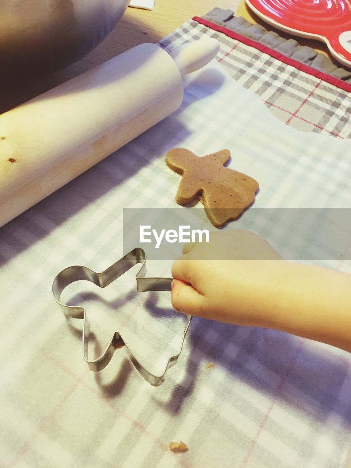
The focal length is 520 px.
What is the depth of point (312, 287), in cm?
25.8
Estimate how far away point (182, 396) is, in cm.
27.9
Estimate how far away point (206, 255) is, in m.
0.280
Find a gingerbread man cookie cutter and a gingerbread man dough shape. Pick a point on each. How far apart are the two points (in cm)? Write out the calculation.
Gingerbread man cookie cutter: at (104, 282), depth ≈ 30.8 cm
Gingerbread man dough shape: at (212, 184), depth ≈ 34.5 cm
Offset in the image plane ≈ 9.1 cm
Depth offset = 34.5 - 30.8 = 3.7 cm
Straight-line distance = √(offset in the image plane² + depth offset²) = √(9.1² + 3.7²) = 9.8 cm
